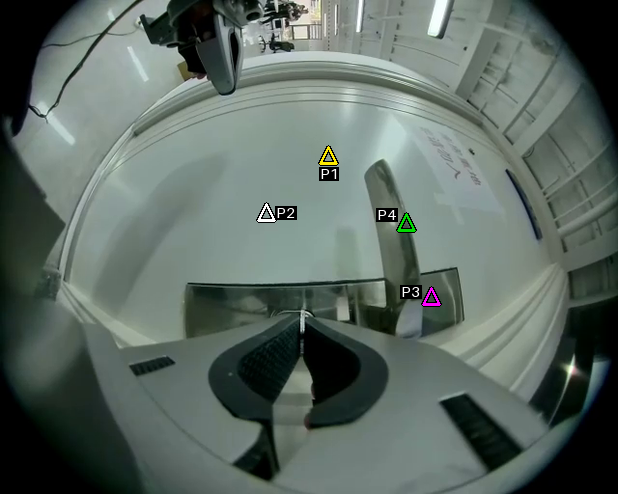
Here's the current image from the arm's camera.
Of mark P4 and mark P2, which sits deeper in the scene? Mark P2.
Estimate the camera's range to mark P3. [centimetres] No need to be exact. 13 cm.
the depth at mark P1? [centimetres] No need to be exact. 21 cm.
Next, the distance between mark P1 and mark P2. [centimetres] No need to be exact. 13 cm.
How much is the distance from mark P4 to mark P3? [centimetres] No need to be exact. 12 cm.
